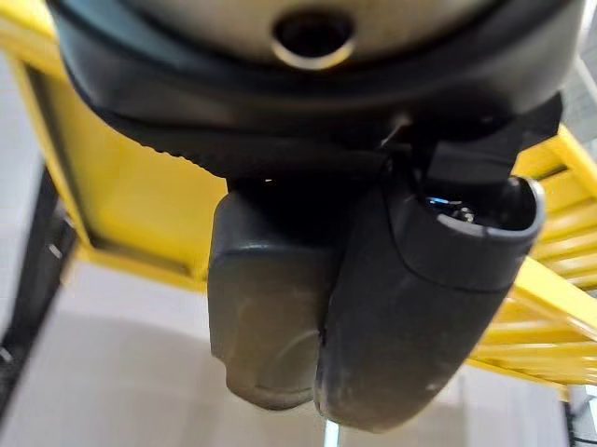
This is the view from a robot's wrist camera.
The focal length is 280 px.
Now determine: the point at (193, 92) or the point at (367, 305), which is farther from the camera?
point at (367, 305)
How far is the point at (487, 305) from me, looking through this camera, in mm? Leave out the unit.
61
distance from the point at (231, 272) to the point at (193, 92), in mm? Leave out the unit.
45
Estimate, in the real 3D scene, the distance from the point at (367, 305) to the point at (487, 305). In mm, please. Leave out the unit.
26
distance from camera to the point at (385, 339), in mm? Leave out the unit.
69
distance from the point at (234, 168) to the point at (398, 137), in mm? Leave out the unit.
40
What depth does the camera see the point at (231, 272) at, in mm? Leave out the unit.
77
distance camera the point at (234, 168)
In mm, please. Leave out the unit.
72
